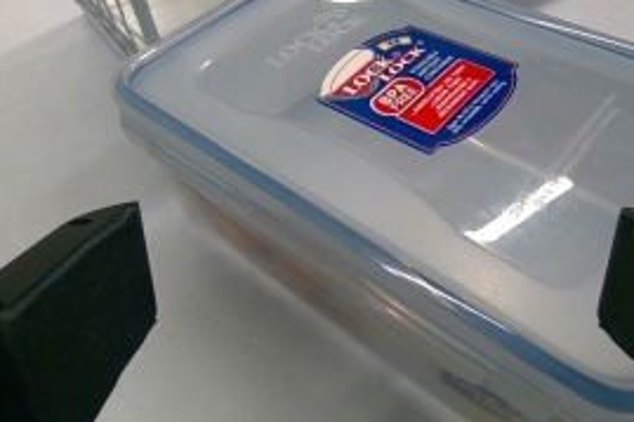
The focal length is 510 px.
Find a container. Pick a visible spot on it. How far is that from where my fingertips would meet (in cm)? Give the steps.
Where the fingertips would meet: pixel (387, 249), depth ≈ 11.2 cm
Container: pixel (456, 135), depth ≈ 15.6 cm
Ahead = object depth − fingertip depth = 15.6 − 11.2 = 4.4 cm
Right of the fingertips ≈ 2.5 cm
Down from the fingertips ≈ -3.4 cm
Total distance = √(ahead² + right² + down²) = √(4.4² + 2.5² + (-3.4)²) = 6.1 cm
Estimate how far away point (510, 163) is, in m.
0.149
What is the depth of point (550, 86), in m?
0.166
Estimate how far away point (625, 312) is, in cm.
8.9
